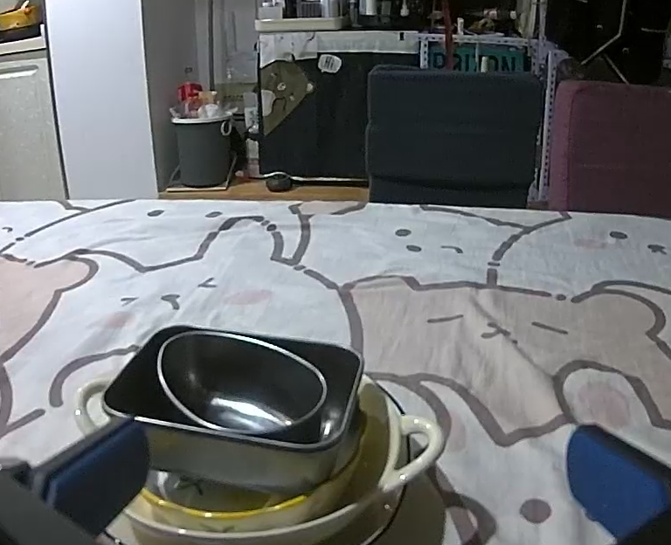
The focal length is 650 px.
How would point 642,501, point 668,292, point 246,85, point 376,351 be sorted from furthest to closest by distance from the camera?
point 246,85 → point 668,292 → point 376,351 → point 642,501

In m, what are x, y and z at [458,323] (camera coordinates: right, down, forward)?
(0.114, 0.048, 0.600)

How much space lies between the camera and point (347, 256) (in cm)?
74.0

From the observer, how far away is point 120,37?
227.5 cm

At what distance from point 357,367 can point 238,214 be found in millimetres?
534

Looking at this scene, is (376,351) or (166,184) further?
(166,184)

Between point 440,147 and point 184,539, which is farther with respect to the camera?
point 440,147

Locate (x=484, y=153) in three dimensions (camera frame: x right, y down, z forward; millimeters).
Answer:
(333, -268, 1418)

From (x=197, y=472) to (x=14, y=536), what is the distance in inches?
11.05

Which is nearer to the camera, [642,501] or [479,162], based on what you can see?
[642,501]

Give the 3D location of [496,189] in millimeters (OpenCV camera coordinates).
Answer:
(368, -192, 1454)

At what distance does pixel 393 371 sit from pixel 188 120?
2.121 m

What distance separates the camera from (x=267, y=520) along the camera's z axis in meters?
0.312

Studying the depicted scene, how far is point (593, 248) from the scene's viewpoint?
746 mm

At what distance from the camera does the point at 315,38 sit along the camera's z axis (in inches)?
90.28

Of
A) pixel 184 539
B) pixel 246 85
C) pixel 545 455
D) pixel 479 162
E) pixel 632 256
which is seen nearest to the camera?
pixel 184 539

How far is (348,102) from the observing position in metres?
2.375

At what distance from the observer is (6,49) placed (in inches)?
93.57

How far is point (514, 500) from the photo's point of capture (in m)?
0.392

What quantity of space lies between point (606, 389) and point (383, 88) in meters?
1.045

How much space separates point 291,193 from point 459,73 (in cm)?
123.3

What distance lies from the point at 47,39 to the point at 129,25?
38.4 cm

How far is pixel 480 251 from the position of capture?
0.743m
